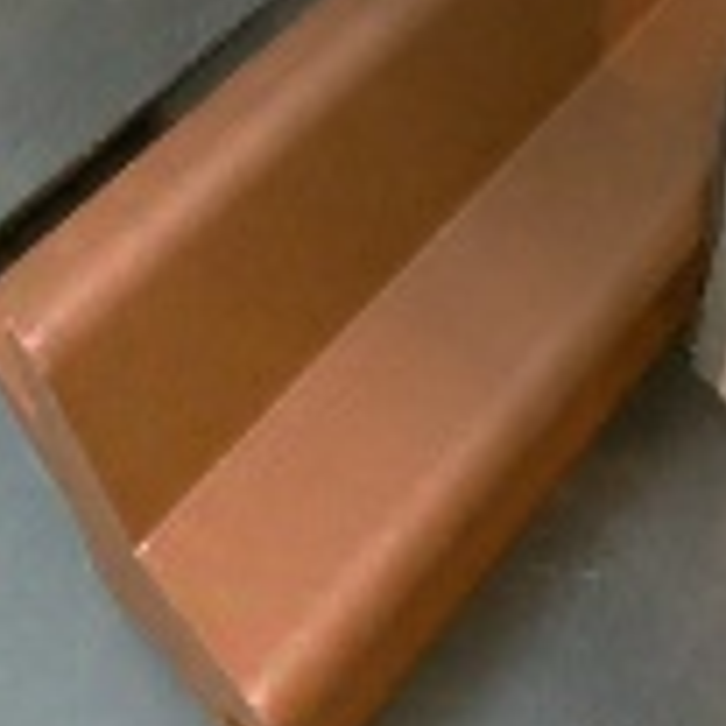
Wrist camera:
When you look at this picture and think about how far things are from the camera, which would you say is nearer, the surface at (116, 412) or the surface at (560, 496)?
The surface at (116, 412).
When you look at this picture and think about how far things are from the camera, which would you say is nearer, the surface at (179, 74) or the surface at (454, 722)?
The surface at (454, 722).
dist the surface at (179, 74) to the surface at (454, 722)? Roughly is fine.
9 centimetres.
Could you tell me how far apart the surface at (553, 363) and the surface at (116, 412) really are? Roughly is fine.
5 centimetres.
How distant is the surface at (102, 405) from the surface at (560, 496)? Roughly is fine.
6 centimetres.
